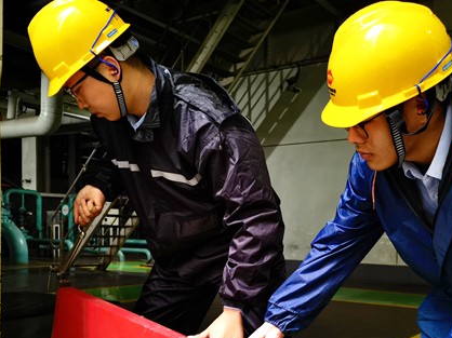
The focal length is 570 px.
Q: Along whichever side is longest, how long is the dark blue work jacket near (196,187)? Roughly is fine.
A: close to 0.8 m
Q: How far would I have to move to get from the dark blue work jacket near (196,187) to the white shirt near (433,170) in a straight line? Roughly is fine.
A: Close to 0.7 m.
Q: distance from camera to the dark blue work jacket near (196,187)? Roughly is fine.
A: Approximately 1.6 m.
